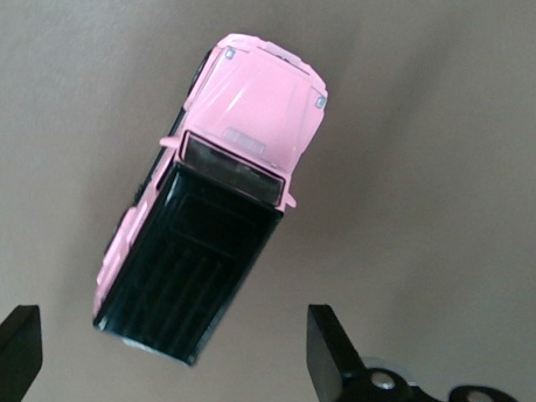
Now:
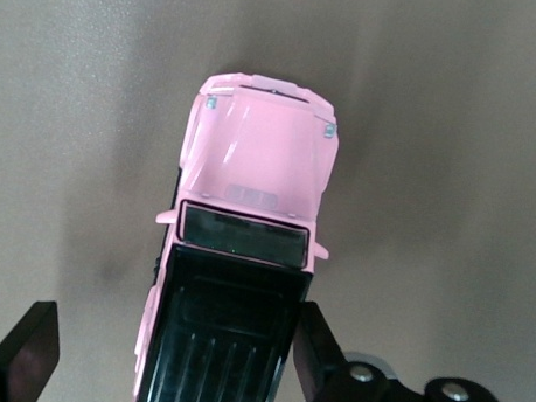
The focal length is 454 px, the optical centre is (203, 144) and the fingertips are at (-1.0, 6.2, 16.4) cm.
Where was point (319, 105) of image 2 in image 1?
[316, 80]
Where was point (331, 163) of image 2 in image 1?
[313, 130]
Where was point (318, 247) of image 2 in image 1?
[289, 196]
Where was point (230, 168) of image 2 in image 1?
[232, 113]
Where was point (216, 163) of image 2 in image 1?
[222, 105]
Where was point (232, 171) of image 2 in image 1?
[234, 116]
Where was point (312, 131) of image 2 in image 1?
[306, 98]
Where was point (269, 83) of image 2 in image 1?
[279, 51]
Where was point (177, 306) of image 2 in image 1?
[165, 216]
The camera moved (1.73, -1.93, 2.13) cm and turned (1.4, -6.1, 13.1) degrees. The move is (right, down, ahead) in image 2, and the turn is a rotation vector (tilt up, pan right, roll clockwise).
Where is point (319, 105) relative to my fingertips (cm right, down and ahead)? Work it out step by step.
In image 1: (316, 80)
Lens distortion: small
Without the rotation = (316, 80) rotated by (-1.4, 6.1, -13.1) degrees = (351, 59)
Parallax in y = 59 - 105 = -46 px
Pixels from centre = 59 - 144 = -85 px
Depth = (focal length × move down - pixels from centre × move ahead) / parallax = (454 × (-1.93) - (-85) × 2.13) / (-46) = (-876.22 - (-181.05)) / (-46) = -695.17 / (-46) = 15.1 cm
Right of the camera = (x - centre x) × depth / focal length = (319 - 203) × 15.1 / 454 = 3.9 cm
Down from the camera = (y - centre y) × depth / focal length = (105 - 144) × 15.1 / 454 = -1.3 cm
Offset = (right, down, depth) - fingertips = (3.9, -1.3, 15.1) - (-1.0, 6.2, 16.4) = (4.9, -7.5, -1.3) cm
Is that point where the fingertips would close? no
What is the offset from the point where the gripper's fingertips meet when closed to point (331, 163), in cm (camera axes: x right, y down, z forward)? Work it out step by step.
In image 1: (313, 130)
Lens distortion: small
Without the rotation = (313, 130) rotated by (-1.4, 6.1, -13.1) degrees = (360, 110)
Parallax in y = 110 - 163 = -53 px
Pixels from centre = 110 - 144 = -34 px
Depth = (focal length × move down - pixels from centre × move ahead) / parallax = (454 × (-1.93) - (-34) × 2.13) / (-53) = (-876.22 - (-72.42)) / (-53) = -803.8 / (-53) = 15.2 cm
Right of the camera = (x - centre x) × depth / focal length = (331 - 203) × 15.2 / 454 = 4.3 cm
Down from the camera = (y - centre y) × depth / focal length = (163 - 144) × 15.2 / 454 = 0.6 cm
Offset = (right, down, depth) - fingertips = (4.3, 0.6, 15.2) - (-1.0, 6.2, 16.4) = (5.3, -5.6, -1.2) cm
Is that point where the fingertips would close? no
